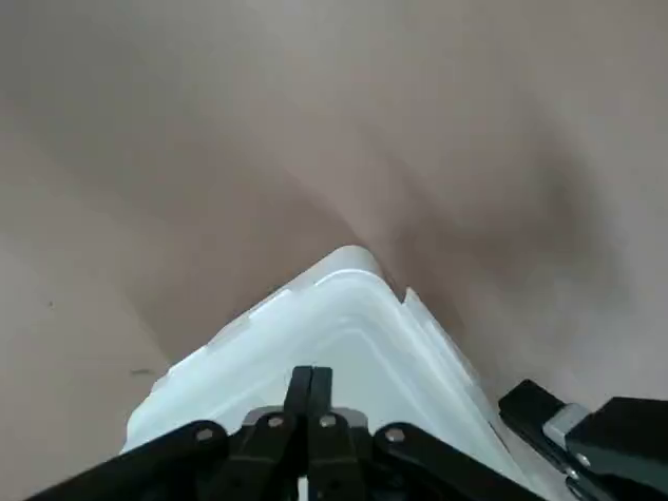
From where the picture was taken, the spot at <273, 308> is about 0.18 m away.
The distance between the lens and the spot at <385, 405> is 0.17 m.
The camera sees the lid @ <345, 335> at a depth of 0.16 m.
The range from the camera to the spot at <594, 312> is 0.28 m.
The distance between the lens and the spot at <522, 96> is 0.26 m.
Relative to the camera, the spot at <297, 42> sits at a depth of 0.26 m.
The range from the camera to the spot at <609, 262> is 0.28 m.
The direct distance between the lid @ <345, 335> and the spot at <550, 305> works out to 0.19 m.
